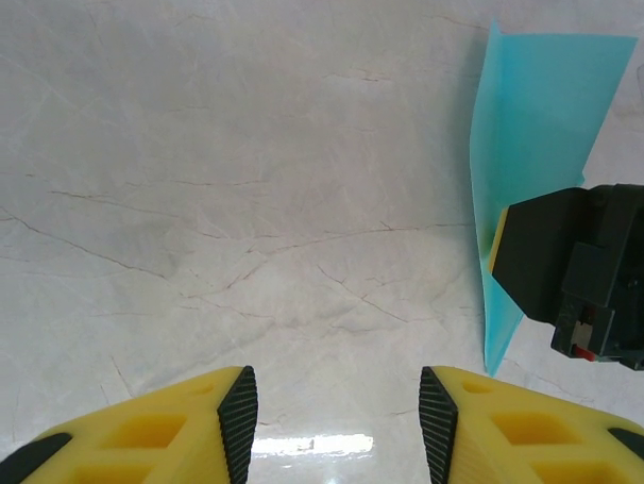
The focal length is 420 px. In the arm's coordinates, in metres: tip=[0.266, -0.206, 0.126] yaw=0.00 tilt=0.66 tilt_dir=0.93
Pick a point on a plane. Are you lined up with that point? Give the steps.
Plane: at (531, 112)
Spot straight below the gripper: (234, 320)
Gap right in the picture: about 0.163 m
Gap up in the picture: about 0.112 m
Picture right, in the arm's axes = (cos(yaw), sin(yaw)) = (cos(0.00), sin(0.00)) = (1.000, 0.000)
Picture up, in the arm's axes = (-sin(yaw), cos(yaw)) = (0.000, 1.000)
Move = gap right * picture right + gap up * picture up = 0.163 * (1.000, 0.000) + 0.112 * (0.000, 1.000) = (0.163, 0.112) m
New position = tip + move = (0.266, -0.206) + (0.163, 0.112) = (0.429, -0.094) m
Distance to move = sqrt(0.163^2 + 0.112^2) = 0.198 m
Lined up (within 0.02 m)? 0.198 >= 0.02, so no
